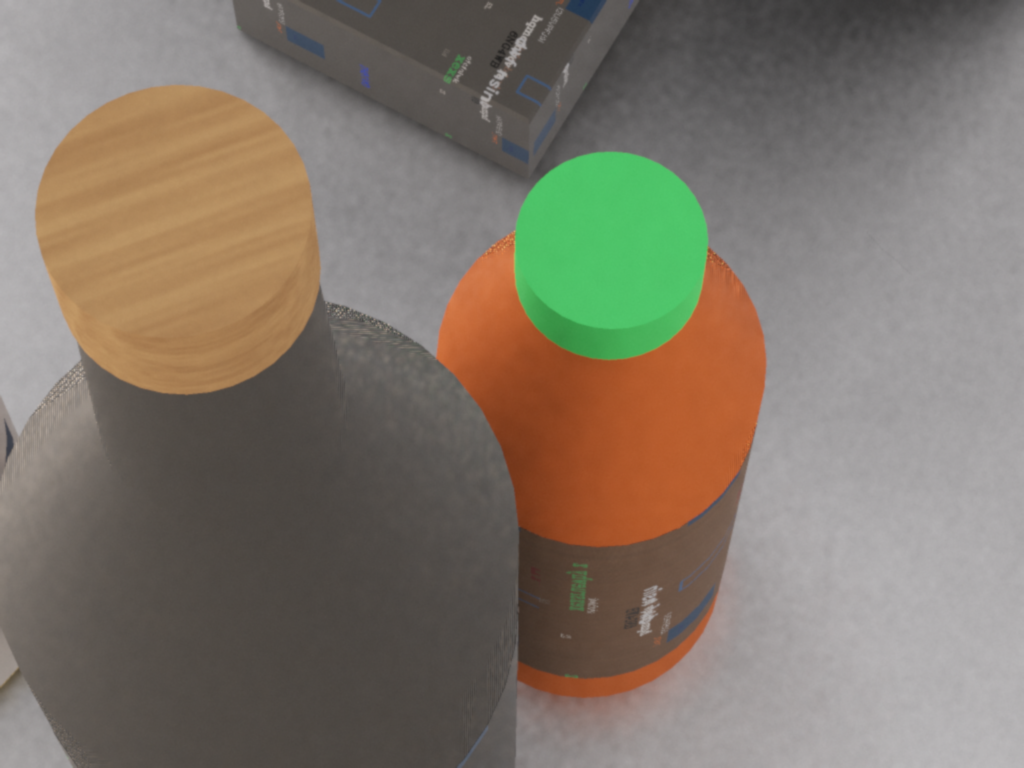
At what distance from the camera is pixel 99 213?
12.98 inches

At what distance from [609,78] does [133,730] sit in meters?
0.287

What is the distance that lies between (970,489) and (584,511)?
0.152 m

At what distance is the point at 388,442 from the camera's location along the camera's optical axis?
40.0 centimetres

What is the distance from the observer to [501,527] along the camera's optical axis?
0.432m

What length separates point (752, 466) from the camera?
2.095ft

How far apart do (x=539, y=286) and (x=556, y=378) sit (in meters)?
0.025

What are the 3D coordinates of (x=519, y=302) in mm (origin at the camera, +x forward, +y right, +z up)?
(492, 1, 13)

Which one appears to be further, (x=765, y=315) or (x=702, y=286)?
(x=765, y=315)

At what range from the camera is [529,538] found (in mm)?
531

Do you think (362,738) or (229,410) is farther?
(362,738)

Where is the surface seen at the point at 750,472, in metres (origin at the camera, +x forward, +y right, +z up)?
(0.638, 0.050, -0.019)

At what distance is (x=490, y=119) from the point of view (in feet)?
2.112

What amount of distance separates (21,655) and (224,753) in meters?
0.034

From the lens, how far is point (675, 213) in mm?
475

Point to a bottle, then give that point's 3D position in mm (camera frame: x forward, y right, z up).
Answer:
[245, 479], at (369, -32, -12)

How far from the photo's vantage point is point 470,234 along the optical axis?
0.657 m

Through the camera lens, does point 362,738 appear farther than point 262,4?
No
